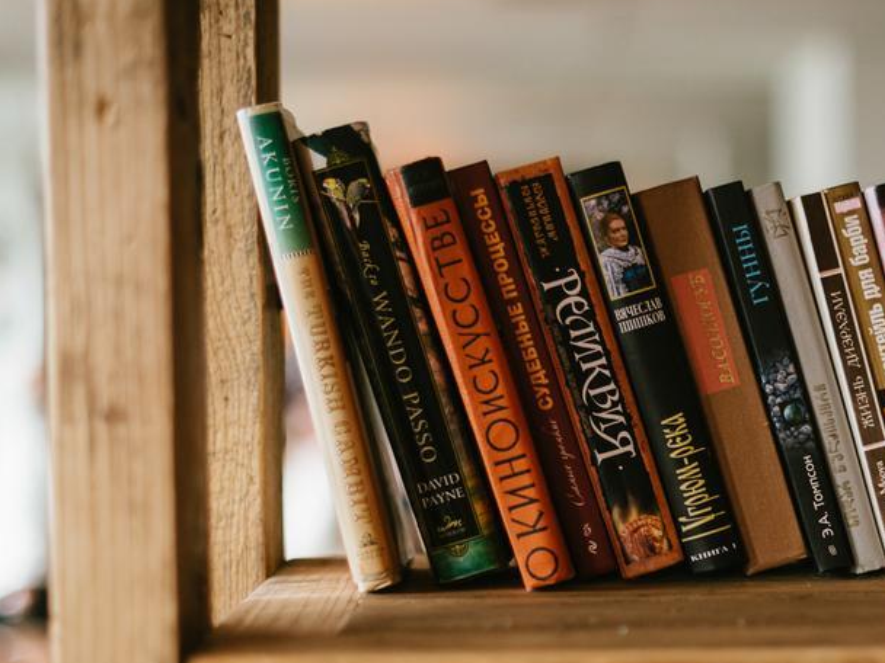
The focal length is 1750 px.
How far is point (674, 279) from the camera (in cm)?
88.4
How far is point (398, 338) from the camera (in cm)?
85.6
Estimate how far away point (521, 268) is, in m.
0.870
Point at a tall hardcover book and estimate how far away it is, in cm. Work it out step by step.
Position in the image: (318, 345)
Edge pixels: (259, 103), (380, 586)
Size in pixels = √((380 − 259)² + (586 − 103)²) = 498 px
True size ≈ 24.2 cm
Depth = focal length × true size ÷ size in pixels = 1750 × 24.2 ÷ 498 = 85.0 cm
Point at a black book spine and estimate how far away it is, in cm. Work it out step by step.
Position in the image: (403, 356)
Edge pixels: (332, 130), (470, 576)
Size in pixels = √((470 − 332)² + (576 − 130)²) = 467 px
True size ≈ 22.9 cm
Depth = focal length × true size ÷ size in pixels = 1750 × 22.9 ÷ 467 = 85.8 cm
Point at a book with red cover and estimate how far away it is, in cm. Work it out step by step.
Position in the image: (481, 371)
Edge pixels: (409, 163), (552, 583)
Size in pixels = √((552 − 409)² + (583 − 163)²) = 444 px
True size ≈ 21.8 cm
Depth = focal length × true size ÷ size in pixels = 1750 × 21.8 ÷ 444 = 85.9 cm
